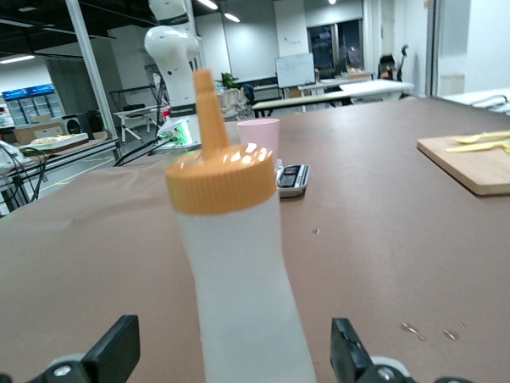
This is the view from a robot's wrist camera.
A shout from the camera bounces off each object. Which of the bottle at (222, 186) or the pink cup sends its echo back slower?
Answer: The pink cup.
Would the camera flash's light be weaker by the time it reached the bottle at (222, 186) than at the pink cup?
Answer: No.
